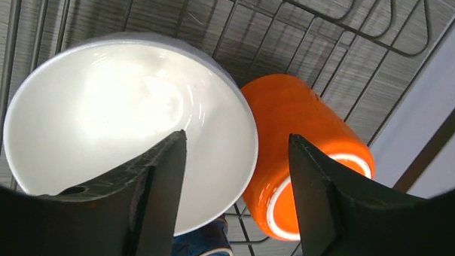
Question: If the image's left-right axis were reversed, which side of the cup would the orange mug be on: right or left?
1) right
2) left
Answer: 2

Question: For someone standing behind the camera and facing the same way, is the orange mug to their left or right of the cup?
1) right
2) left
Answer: 1

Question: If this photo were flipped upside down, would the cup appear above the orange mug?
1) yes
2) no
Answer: 1

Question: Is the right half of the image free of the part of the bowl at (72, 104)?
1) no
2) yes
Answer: 2

